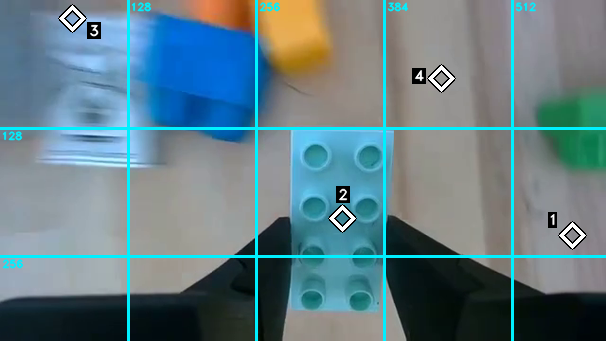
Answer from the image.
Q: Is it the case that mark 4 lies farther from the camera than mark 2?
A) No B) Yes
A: B
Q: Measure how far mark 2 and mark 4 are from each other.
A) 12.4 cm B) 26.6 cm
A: A
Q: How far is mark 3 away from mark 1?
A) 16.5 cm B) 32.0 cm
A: B
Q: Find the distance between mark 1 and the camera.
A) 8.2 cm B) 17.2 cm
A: B
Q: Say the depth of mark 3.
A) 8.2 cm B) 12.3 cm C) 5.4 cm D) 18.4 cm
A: D
